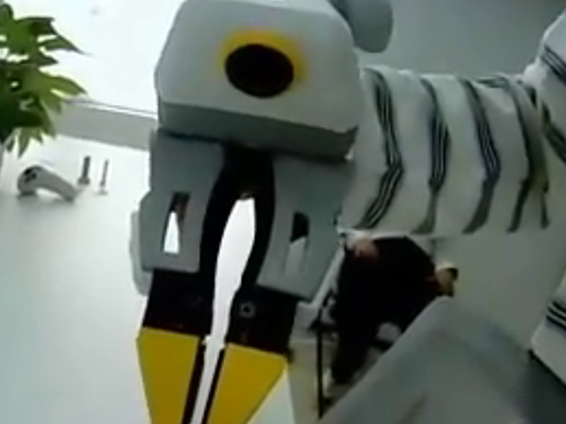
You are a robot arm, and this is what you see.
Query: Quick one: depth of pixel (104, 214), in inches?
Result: 31.2 in
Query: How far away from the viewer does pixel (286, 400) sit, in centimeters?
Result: 39.0 cm
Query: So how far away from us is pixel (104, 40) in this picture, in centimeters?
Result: 227.5 cm
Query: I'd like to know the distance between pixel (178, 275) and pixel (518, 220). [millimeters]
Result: 287 mm
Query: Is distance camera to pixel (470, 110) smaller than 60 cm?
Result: Yes
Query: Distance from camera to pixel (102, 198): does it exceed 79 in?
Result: No
